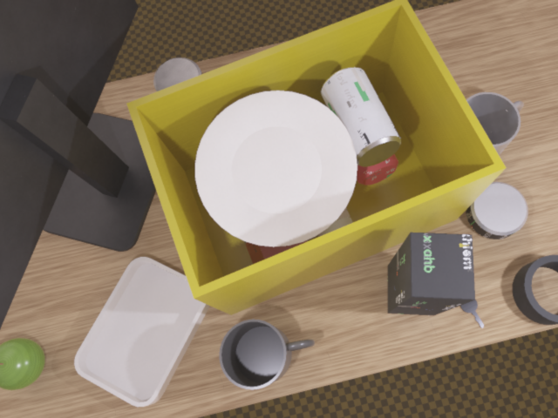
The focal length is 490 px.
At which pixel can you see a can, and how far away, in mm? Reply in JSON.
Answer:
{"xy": [498, 212], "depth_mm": 715}

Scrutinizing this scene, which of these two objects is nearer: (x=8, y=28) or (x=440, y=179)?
(x=8, y=28)

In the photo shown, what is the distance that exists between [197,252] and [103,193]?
274 millimetres

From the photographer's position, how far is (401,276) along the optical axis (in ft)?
1.952

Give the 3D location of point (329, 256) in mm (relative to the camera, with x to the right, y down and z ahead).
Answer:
(64, 60, 617)

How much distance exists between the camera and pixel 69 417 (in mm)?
723

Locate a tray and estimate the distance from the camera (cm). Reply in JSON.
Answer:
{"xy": [141, 333], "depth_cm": 74.5}

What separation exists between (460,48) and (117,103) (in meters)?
0.611

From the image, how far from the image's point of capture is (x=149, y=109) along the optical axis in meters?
0.625

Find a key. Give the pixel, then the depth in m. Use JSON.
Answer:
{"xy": [472, 310], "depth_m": 0.709}

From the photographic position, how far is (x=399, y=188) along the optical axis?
77.4 centimetres

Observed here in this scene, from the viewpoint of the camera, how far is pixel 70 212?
2.644 ft

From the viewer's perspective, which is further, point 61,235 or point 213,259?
point 61,235

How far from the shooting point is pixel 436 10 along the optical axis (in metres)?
0.867

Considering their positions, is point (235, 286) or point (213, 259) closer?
point (235, 286)

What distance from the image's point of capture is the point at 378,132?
1.971 feet

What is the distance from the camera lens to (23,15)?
558 millimetres

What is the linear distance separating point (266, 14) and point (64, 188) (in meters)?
1.126

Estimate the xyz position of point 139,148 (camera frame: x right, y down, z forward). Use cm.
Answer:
(-23.2, -10.1, 82.9)

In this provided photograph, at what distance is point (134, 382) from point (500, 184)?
0.623 metres

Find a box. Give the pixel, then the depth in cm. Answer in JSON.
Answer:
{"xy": [431, 274], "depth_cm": 52.5}
